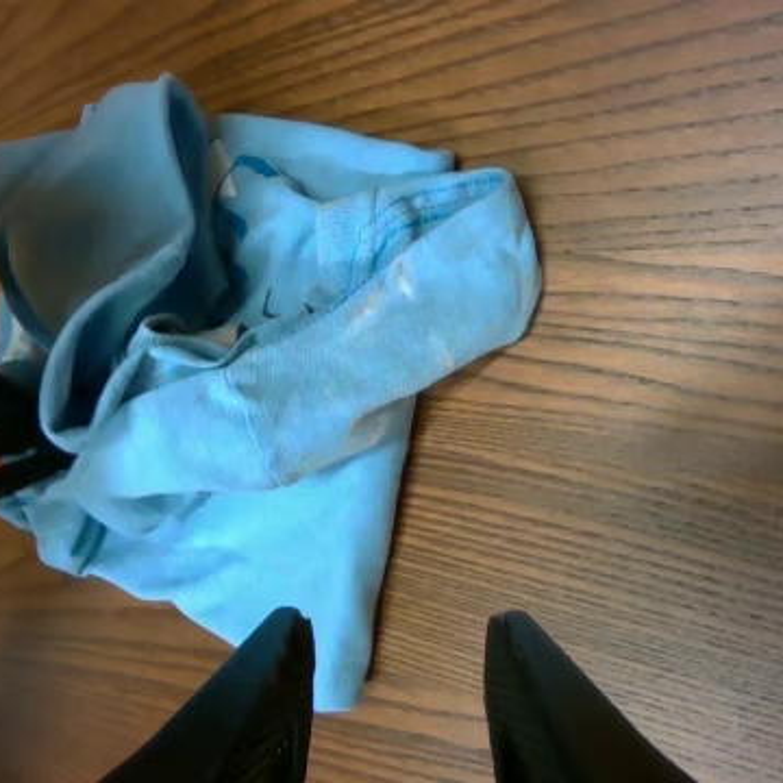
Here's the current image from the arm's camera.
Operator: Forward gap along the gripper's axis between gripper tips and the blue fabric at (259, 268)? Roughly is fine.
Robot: Around 19 cm
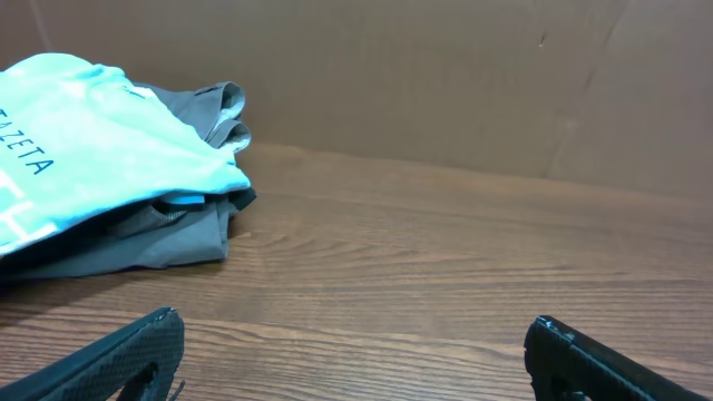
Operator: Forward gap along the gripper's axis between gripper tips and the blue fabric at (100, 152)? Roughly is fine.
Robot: Around 20 cm
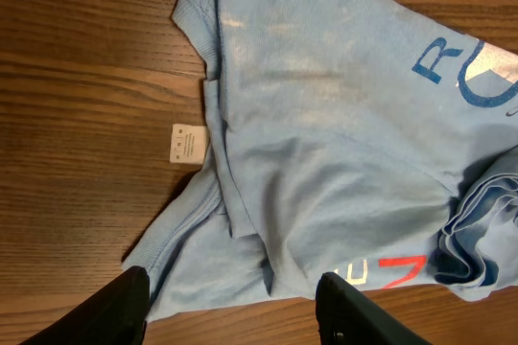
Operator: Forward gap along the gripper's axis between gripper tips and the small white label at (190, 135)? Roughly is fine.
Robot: Around 12 cm
